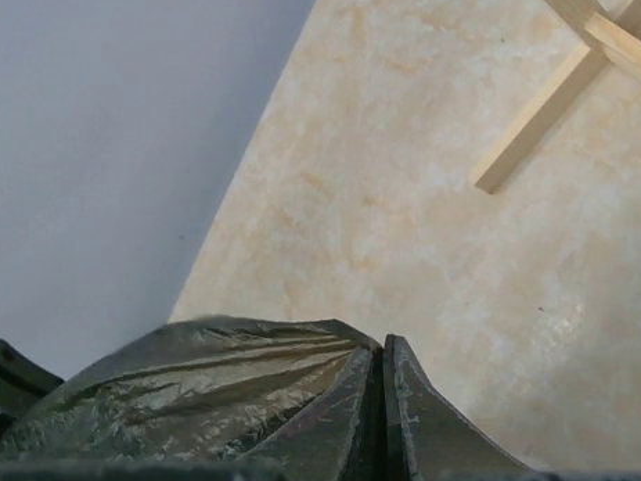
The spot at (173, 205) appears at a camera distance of 80.8 cm.
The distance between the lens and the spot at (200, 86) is 75.8 cm.
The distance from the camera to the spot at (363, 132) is 59.4 cm.
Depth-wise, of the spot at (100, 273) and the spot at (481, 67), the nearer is the spot at (481, 67).
